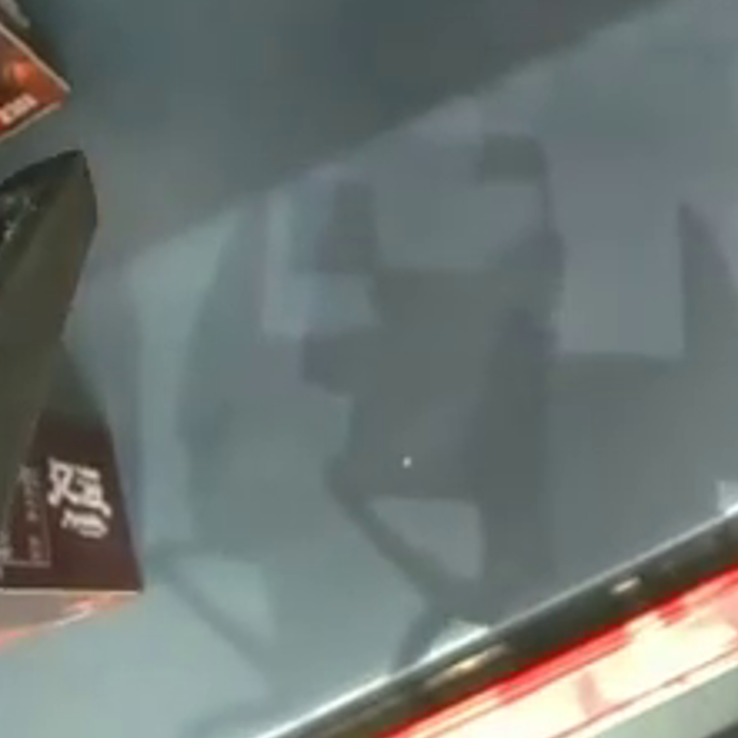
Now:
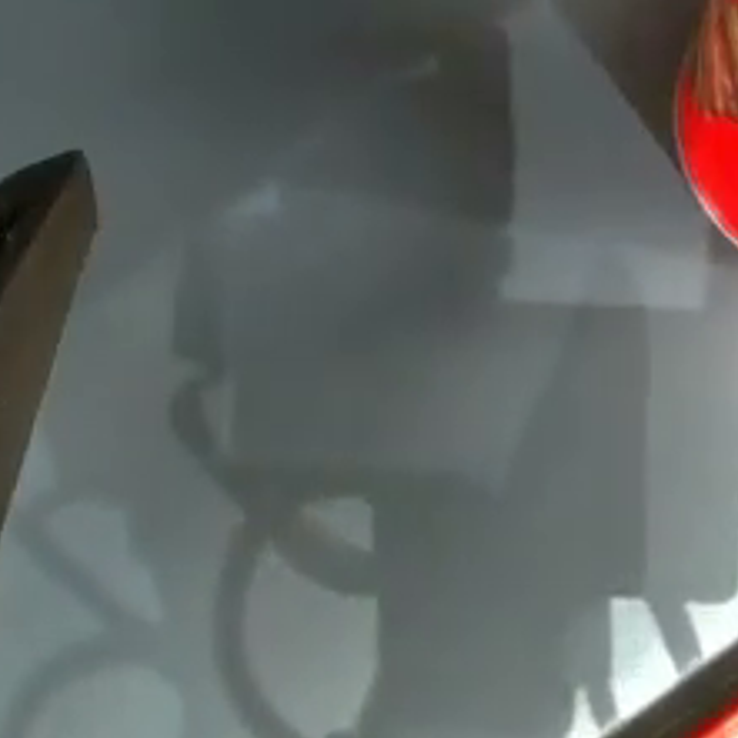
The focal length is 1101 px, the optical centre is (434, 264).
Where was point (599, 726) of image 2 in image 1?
out of view
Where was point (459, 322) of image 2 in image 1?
out of view
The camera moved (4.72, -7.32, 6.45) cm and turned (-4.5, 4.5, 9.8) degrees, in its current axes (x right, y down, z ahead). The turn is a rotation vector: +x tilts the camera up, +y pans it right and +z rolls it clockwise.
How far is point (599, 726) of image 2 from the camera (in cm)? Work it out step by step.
Match in image 1: out of view, so can't triangulate
Estimated depth ≈ 19.5 cm
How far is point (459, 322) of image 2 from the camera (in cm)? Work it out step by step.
Match in image 1: out of view, so can't triangulate
Estimated depth ≈ 21.2 cm
